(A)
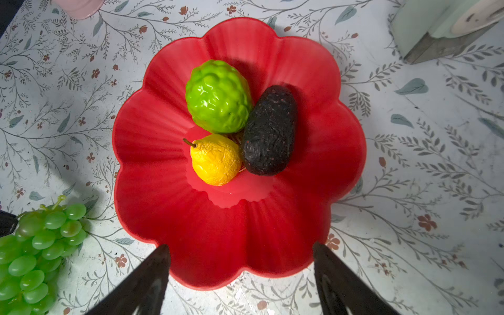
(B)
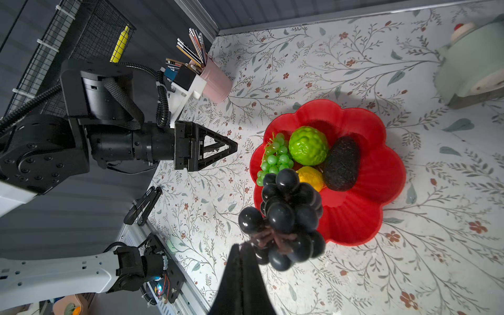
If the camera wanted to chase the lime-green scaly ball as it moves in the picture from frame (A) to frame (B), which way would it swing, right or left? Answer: right
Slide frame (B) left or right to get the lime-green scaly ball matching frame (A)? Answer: left
